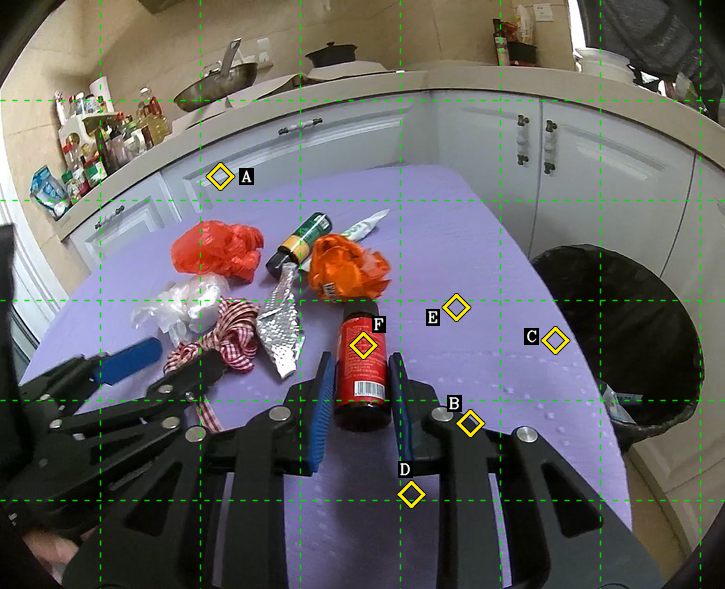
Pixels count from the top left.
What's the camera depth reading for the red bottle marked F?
12.0 centimeters
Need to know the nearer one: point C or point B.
Point B
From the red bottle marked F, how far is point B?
6.0 centimeters
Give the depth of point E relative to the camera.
16.3 centimeters
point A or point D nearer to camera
Point D
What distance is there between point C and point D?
11.3 centimeters
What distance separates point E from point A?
69.5 centimeters
